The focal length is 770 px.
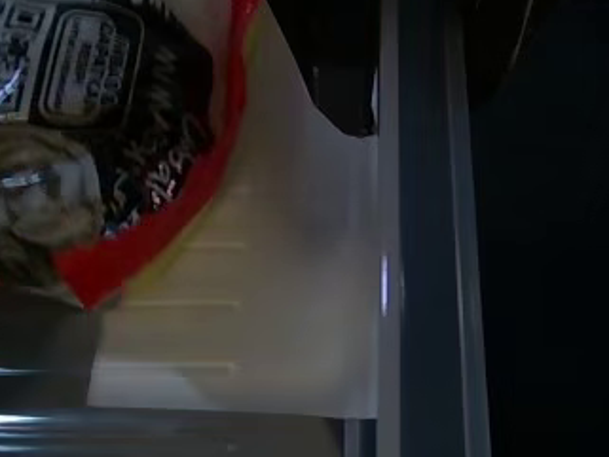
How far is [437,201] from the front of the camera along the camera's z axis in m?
0.078

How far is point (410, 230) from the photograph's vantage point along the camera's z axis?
0.078 metres

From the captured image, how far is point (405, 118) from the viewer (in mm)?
80

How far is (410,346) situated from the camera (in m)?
0.079

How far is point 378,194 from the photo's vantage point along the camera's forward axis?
80 millimetres

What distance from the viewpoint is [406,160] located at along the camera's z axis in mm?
78

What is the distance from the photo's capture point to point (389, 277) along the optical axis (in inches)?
3.22

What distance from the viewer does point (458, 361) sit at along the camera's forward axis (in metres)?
0.077

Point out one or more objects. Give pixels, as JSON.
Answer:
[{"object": "clear plastic container", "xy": [431, 366]}, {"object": "QR label", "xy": [10, 101]}]
